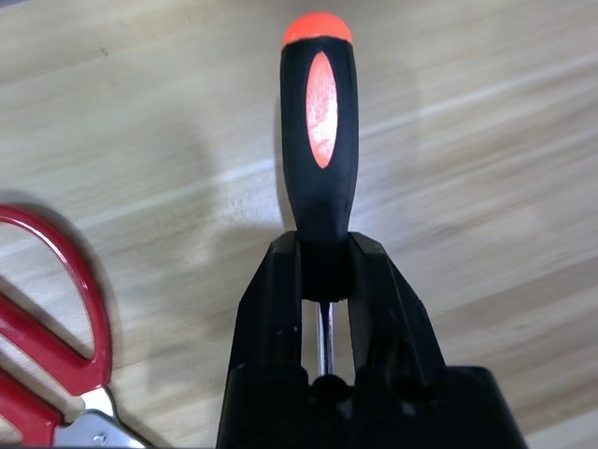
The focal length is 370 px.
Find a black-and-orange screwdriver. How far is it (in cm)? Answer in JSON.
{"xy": [318, 140], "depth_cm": 11.1}
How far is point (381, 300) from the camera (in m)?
0.090
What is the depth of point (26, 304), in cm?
14.6
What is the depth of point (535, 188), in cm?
14.9
